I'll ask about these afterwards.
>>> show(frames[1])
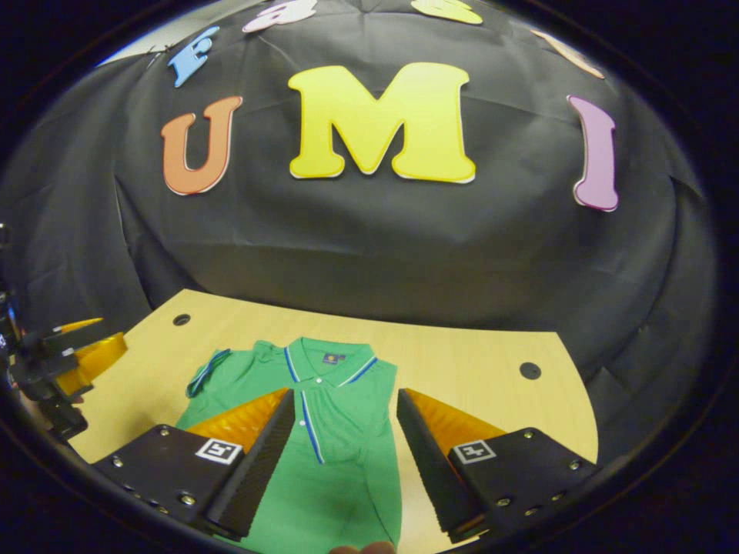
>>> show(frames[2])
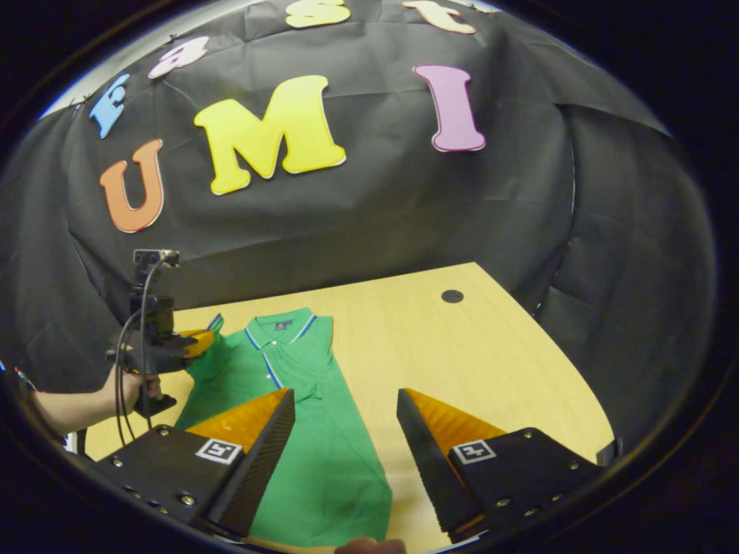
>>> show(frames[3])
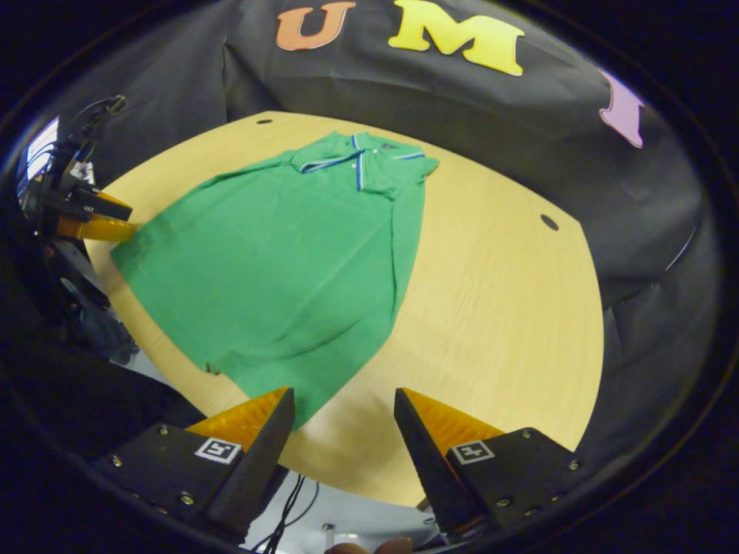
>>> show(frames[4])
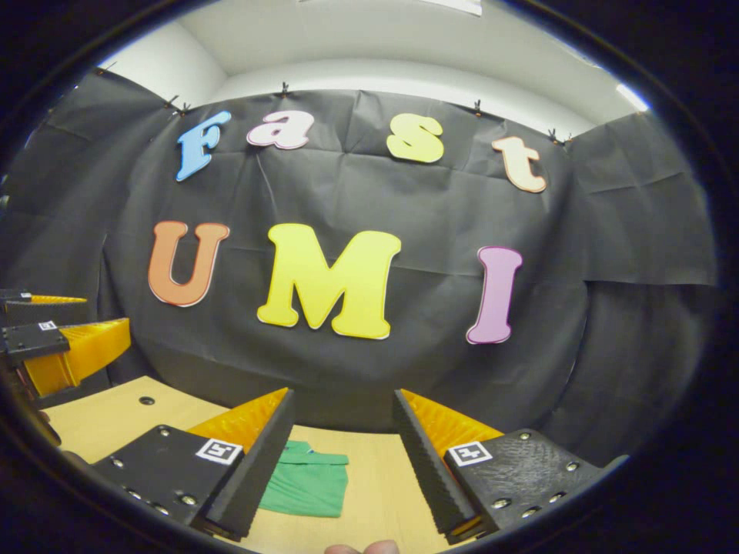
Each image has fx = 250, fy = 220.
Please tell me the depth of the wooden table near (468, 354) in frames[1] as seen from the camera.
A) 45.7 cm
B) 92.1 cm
A
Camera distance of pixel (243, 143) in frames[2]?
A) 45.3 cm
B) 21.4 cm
A
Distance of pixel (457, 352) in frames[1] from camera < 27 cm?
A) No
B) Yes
A
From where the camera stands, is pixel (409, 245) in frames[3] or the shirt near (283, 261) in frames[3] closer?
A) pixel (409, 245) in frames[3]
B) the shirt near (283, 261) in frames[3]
B
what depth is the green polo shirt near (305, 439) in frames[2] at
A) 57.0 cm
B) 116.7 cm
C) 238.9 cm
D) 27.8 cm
D
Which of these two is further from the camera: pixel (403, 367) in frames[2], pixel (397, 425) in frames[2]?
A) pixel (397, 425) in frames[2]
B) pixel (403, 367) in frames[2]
B
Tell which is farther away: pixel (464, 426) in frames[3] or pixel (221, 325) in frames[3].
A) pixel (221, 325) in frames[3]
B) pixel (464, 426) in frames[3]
A
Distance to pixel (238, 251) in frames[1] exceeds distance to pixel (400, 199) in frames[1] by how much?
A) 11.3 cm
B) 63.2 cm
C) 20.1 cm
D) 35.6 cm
A
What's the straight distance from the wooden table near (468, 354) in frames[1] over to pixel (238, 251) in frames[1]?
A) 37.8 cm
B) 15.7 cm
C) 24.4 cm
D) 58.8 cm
D
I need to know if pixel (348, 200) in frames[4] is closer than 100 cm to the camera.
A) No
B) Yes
B
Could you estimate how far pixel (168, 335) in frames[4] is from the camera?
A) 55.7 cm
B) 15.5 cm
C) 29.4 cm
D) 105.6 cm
A
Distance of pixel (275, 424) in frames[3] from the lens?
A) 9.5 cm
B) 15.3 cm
A
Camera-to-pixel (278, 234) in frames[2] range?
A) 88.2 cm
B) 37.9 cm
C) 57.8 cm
C
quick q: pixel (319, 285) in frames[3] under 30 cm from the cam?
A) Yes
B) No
A
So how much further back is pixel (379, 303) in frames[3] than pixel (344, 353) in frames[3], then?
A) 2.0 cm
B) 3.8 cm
B
